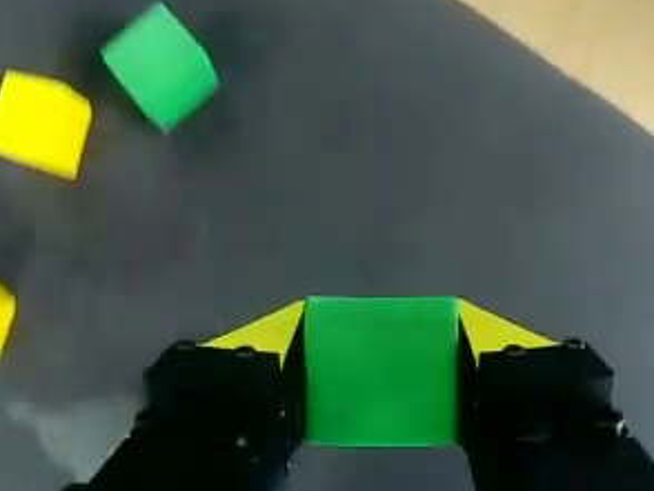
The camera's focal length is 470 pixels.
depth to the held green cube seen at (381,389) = 11.0 centimeters
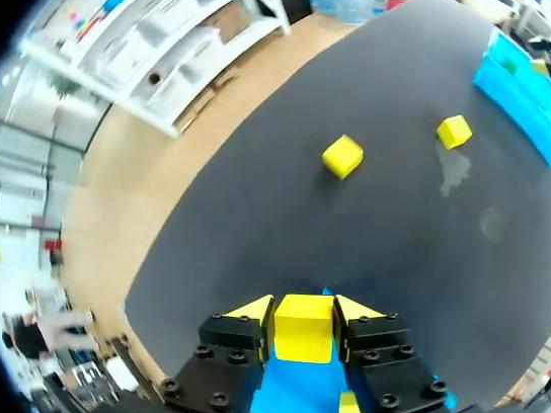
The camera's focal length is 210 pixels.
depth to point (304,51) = 114.1 centimeters
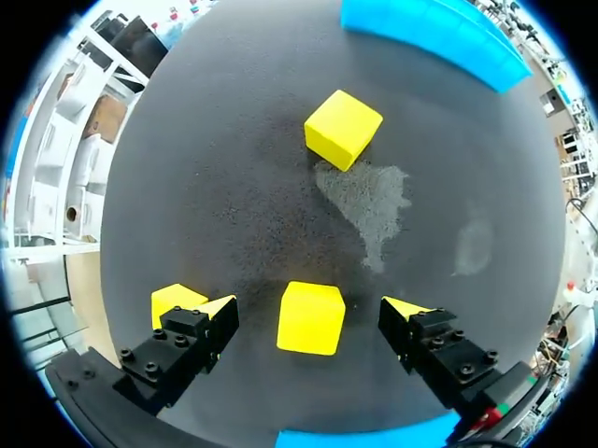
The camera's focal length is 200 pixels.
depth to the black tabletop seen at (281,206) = 11.6 centimeters
